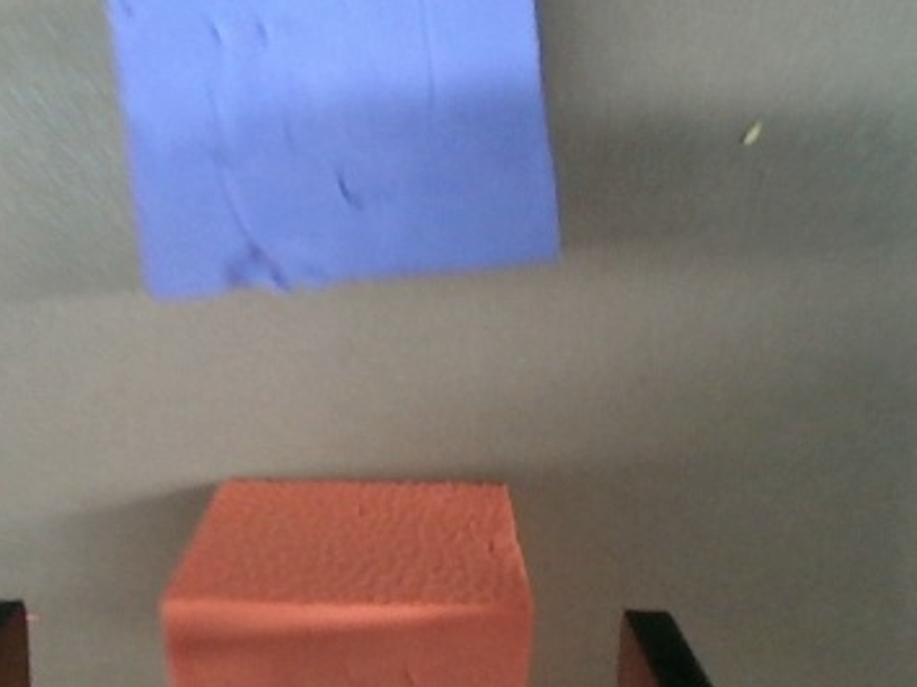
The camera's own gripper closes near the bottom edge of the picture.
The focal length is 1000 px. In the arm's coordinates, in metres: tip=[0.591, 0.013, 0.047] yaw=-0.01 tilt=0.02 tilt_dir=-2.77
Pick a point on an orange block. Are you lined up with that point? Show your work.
Orange block: at (347, 626)
Spot straight below the gripper: (325, 665)
Gap right in the image ≈ 0.004 m
Gap up in the image ≈ 0.010 m
Image right, in the arm's axes = (cos(yaw), sin(yaw)) = (cos(-0.01), sin(-0.01)) = (1.000, -0.010)
Image up, in the arm's axes = (-sin(yaw), cos(yaw)) = (0.010, 1.000)
Move = gap right × image right + gap up × image up = 0.004 × (1.000, -0.010) + 0.010 × (0.010, 1.000) = (0.004, 0.010) m
New position = tip + move = (0.591, 0.013) + (0.004, 0.010) = (0.595, 0.023) m
Length of the move = √(0.004² + 0.010²) = 0.011 m
Lined up (within 0.02 m)? 0.011 < 0.02, so yes
